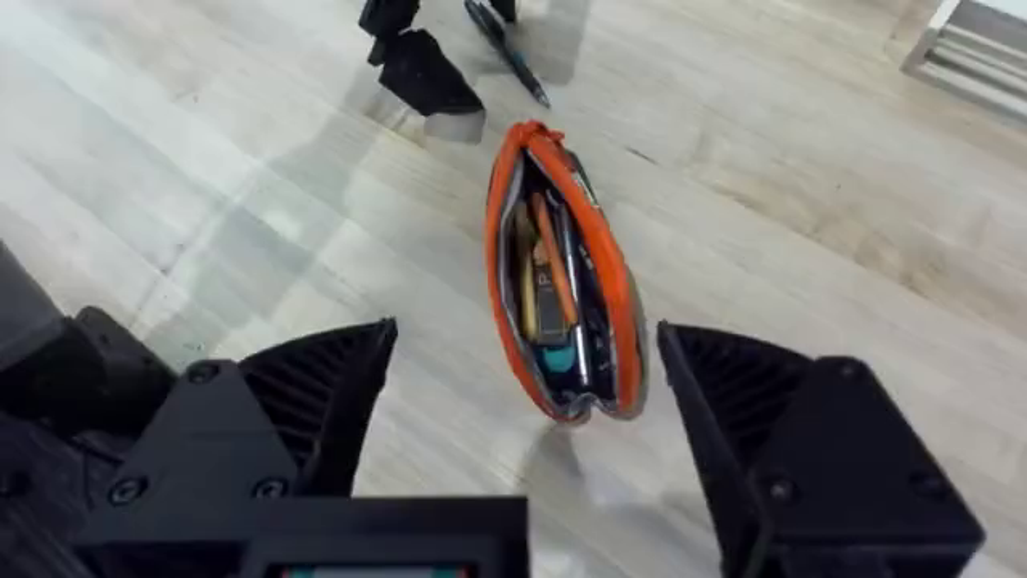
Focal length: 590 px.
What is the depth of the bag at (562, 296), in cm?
42.6
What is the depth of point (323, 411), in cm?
13.6
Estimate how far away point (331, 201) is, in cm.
53.8
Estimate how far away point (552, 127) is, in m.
0.519
